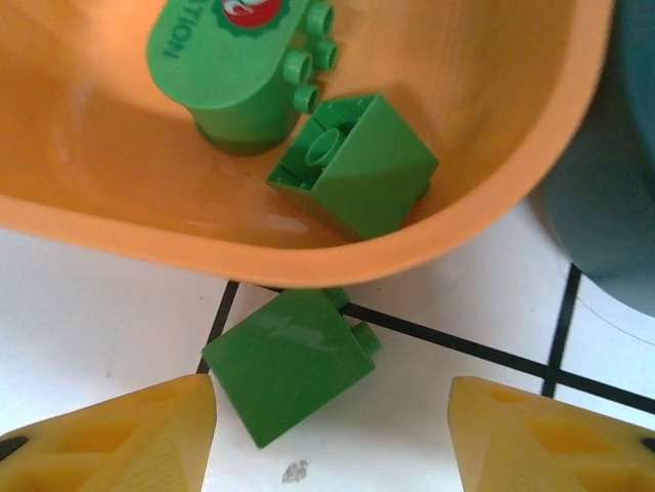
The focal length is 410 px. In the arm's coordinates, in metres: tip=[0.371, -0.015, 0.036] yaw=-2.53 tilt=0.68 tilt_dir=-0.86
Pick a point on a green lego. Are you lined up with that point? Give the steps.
Green lego: pixel (292, 365)
Spot straight below the gripper: (335, 388)
Gap right in the picture ~ -0.012 m
Gap up in the picture ~ 0.006 m
Picture right, in the arm's axes = (cos(yaw), sin(yaw)) = (cos(-2.53), sin(-2.53)) = (-0.819, -0.574)
Picture up, in the arm's axes = (-sin(yaw), cos(yaw)) = (0.574, -0.819)
Move = gap right * picture right + gap up * picture up = -0.012 * (-0.819, -0.574) + 0.006 * (0.574, -0.819) = (0.013, 0.002) m
Goal = tip + move = (0.371, -0.015) + (0.013, 0.002) = (0.384, -0.013) m
Length of the move = sqrt(0.013**2 + 0.002**2) = 0.013 m
Lined up (within 0.02 m)? 0.013 < 0.02, so yes
